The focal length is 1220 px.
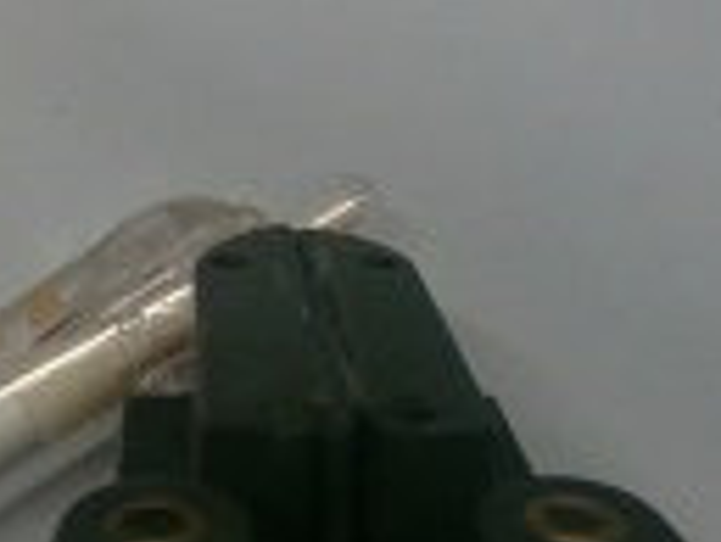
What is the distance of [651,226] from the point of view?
0.421ft

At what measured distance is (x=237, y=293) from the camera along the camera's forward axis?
0.088 m

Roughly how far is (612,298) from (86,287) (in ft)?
0.177

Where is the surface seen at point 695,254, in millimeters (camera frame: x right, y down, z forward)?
(33, -2, 128)

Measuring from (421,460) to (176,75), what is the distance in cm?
6.5

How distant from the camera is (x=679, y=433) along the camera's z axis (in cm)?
12.0

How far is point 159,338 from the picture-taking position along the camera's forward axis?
9.2 centimetres

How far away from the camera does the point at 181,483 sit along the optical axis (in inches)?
2.80

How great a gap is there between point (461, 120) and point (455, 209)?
0.011 m

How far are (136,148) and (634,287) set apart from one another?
0.169ft

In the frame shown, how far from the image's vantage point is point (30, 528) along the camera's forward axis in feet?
0.322

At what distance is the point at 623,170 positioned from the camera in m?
0.130

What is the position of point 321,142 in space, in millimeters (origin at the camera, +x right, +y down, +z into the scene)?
(-4, -13, 125)

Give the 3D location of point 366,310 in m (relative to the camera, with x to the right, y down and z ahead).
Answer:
(0.000, 0.003, 0.087)

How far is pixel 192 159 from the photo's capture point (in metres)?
0.122

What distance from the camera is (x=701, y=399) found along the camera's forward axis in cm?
12.1

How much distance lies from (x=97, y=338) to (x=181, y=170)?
0.034 metres
